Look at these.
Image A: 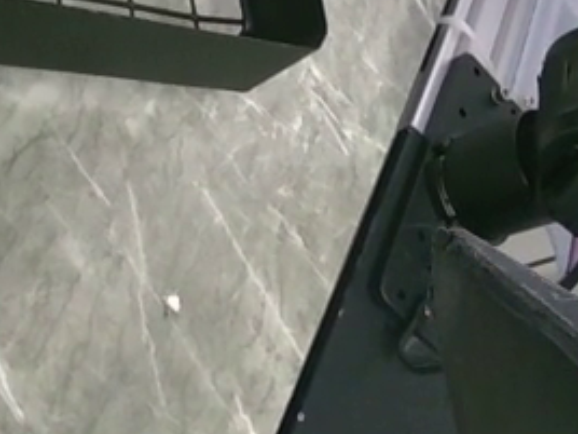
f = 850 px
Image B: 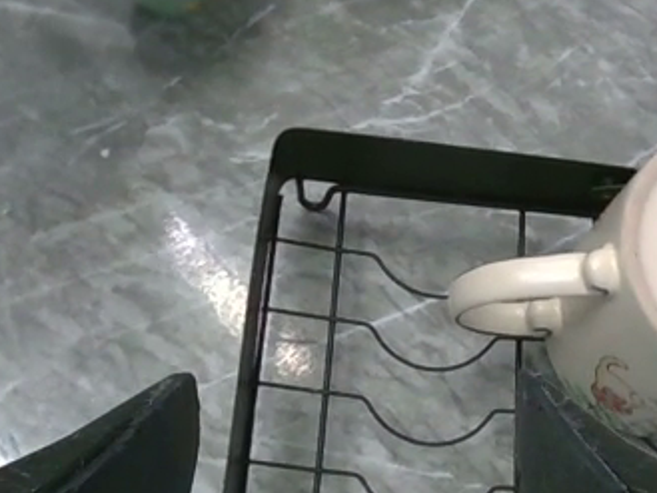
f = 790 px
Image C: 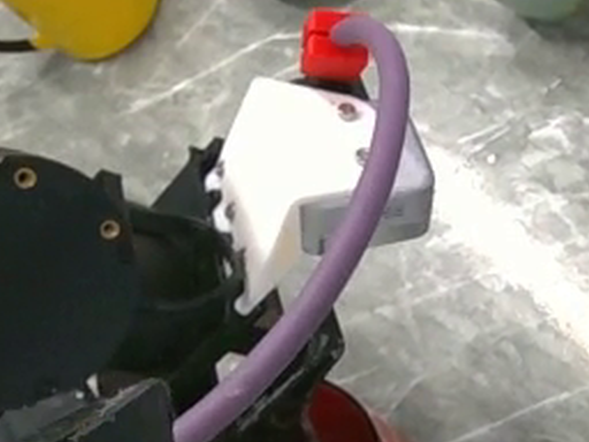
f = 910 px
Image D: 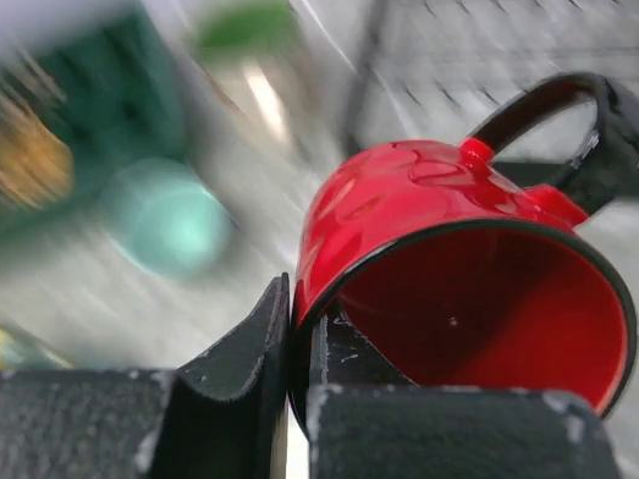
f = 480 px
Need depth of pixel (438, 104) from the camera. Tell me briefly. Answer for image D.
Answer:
Roughly 46.3 centimetres from the viewpoint.
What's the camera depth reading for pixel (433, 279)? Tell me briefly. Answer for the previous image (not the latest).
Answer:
Looks like 47.6 centimetres.
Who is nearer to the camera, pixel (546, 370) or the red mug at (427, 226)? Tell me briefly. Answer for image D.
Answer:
I'd say the red mug at (427, 226).
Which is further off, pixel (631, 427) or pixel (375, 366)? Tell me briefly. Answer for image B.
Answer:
Pixel (375, 366) sits farther back.
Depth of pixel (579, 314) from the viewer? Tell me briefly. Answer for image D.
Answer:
13.7 centimetres.
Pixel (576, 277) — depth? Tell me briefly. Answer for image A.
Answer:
Close to 47.0 centimetres.
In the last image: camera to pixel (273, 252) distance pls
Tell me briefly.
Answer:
Pixel (273, 252) sits about 43.8 centimetres away.
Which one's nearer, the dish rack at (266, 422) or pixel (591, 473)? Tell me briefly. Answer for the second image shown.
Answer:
Pixel (591, 473), I think.
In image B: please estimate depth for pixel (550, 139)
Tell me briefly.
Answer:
Somewhere near 43.2 centimetres.
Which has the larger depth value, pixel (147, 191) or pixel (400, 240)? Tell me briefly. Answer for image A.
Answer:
pixel (400, 240)
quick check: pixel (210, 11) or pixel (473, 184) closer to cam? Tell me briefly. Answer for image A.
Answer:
Pixel (210, 11) is closest.
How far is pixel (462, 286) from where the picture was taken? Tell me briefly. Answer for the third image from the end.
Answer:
About 30.1 centimetres.
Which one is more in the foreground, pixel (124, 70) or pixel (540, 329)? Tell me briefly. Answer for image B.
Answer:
Closer: pixel (540, 329)
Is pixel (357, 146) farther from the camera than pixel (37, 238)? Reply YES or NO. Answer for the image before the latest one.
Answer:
YES.
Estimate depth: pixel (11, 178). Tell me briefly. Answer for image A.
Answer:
Roughly 32.7 centimetres from the viewpoint.
